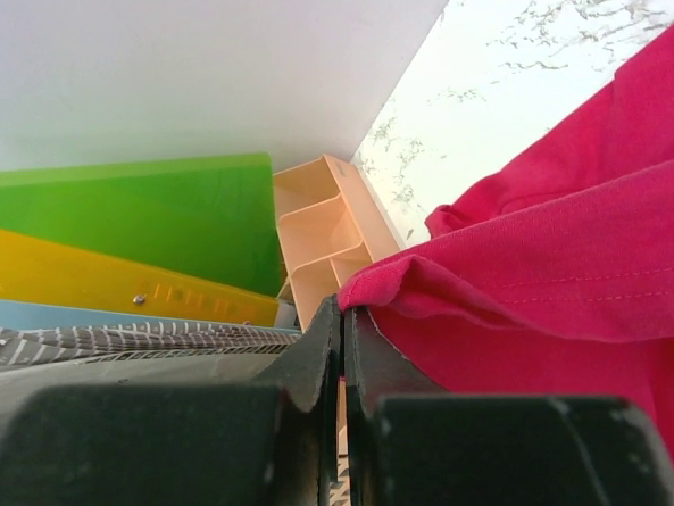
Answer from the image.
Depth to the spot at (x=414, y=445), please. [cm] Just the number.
3.1
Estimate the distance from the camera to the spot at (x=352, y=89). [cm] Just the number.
49.2
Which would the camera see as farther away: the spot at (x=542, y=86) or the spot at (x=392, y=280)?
spot at (x=542, y=86)
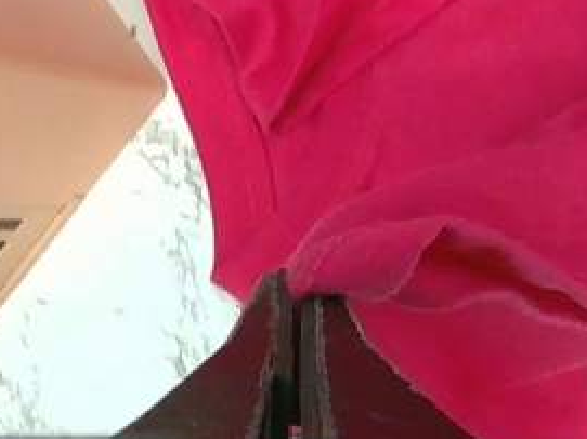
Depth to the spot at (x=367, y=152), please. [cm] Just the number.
28.4
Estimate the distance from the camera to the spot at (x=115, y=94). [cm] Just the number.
32.2
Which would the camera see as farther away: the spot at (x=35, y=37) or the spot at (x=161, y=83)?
spot at (x=161, y=83)
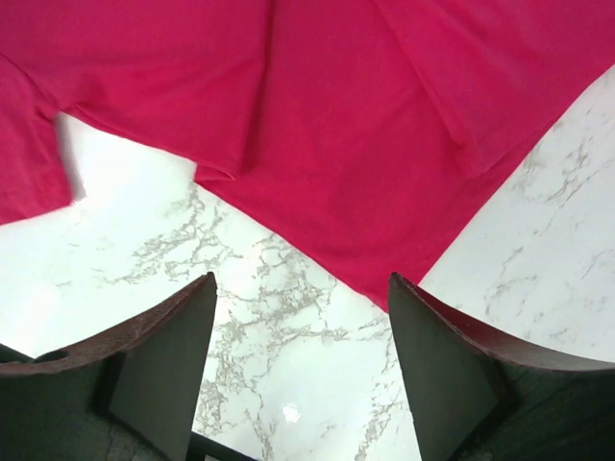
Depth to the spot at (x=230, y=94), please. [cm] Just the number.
25.8
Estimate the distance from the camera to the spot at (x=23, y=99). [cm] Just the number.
25.3
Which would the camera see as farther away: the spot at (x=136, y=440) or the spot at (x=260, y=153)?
spot at (x=260, y=153)
